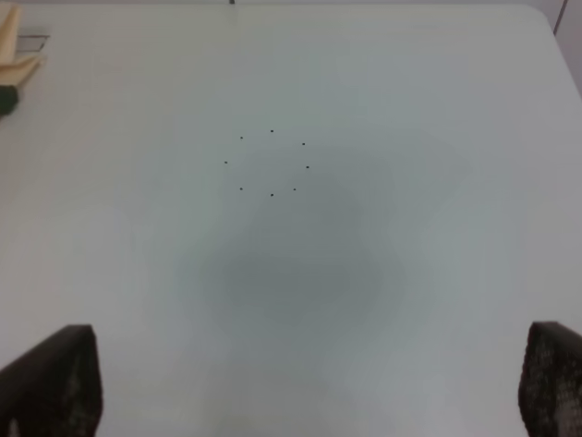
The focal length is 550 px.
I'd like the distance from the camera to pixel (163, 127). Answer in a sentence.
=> It's about 22.3 inches away.
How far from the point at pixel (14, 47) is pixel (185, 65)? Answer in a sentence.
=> I'd say 7.3 inches.
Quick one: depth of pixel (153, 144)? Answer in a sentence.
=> The depth is 21.7 inches.
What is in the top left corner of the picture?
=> It is a partly visible tan or cream-coloured object with a dark green part below it.
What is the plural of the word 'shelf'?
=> The plural of 'shelf' is 'shelves'.
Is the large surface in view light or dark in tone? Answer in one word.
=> Light
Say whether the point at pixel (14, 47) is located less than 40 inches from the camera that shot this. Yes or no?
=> Yes
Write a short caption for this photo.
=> Small black dots form a ring on a pale, mostly bare surface, with dark gripper fingers at the lower corners.
